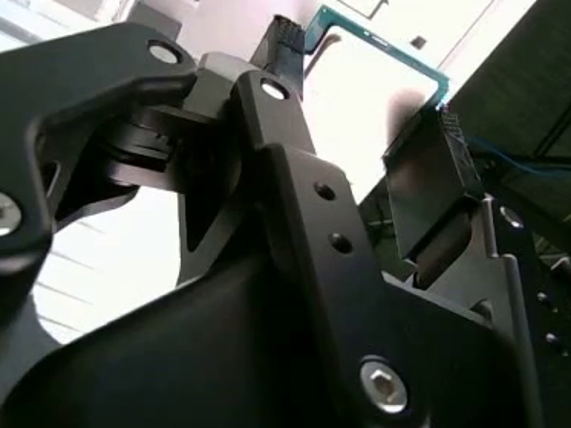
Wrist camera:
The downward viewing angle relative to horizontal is 51°.
